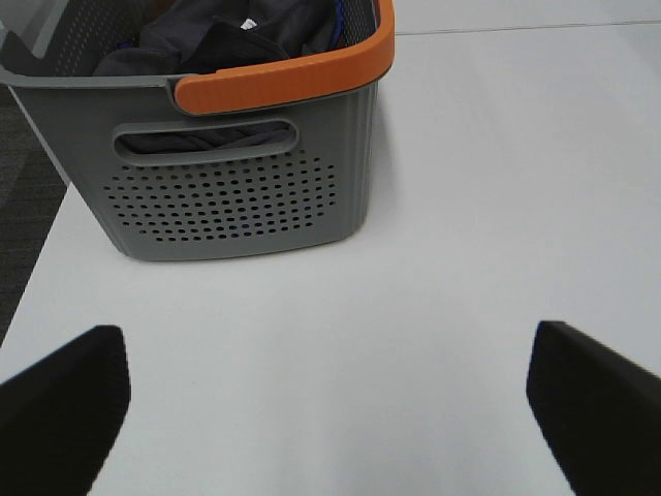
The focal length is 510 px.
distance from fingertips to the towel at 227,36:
442 millimeters
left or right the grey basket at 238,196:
left
